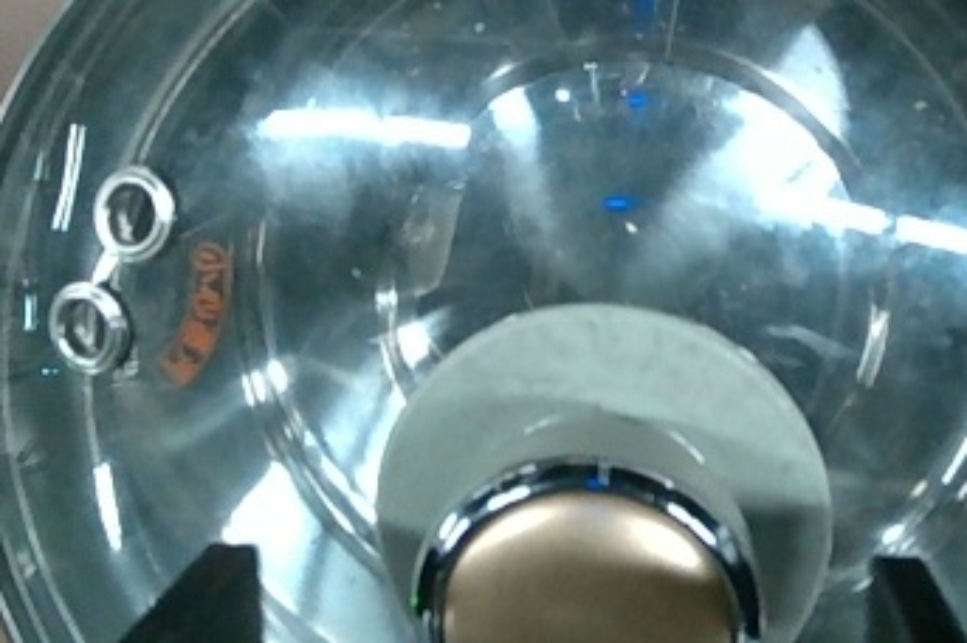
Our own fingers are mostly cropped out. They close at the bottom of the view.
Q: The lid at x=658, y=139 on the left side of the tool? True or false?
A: False
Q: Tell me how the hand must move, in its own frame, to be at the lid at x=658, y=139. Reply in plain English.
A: Shift 1.4 cm right, 7.1 cm up and 3.5 cm forward.
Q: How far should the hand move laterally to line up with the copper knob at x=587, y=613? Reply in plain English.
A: That's 0.5 cm right.
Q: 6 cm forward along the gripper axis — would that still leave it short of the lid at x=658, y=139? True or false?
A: False
